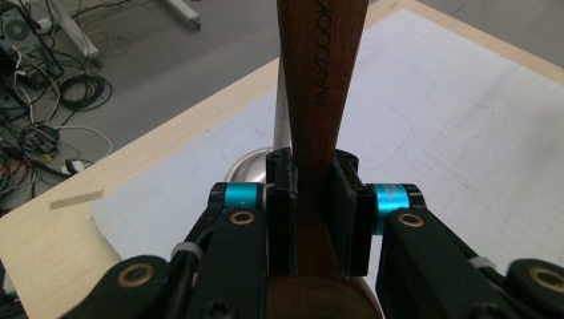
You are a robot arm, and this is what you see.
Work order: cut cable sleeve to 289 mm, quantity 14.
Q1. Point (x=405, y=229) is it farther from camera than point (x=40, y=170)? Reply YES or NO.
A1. NO

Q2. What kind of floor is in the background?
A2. A plain grey floor.

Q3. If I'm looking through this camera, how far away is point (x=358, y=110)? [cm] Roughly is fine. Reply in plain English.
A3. About 50 centimetres.

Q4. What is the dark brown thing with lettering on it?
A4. It is the wooden handle of a utensil.

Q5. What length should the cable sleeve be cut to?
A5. The cable sleeve should be cut to 289 mm.

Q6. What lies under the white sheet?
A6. Table.

